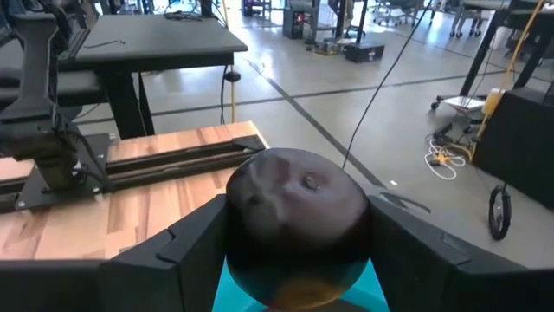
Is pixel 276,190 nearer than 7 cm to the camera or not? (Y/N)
N
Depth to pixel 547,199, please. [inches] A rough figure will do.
69 in
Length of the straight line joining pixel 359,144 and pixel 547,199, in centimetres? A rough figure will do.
123 cm
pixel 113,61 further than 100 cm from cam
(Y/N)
N
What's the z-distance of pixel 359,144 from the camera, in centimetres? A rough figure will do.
235 cm
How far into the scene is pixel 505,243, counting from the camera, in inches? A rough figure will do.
60 in
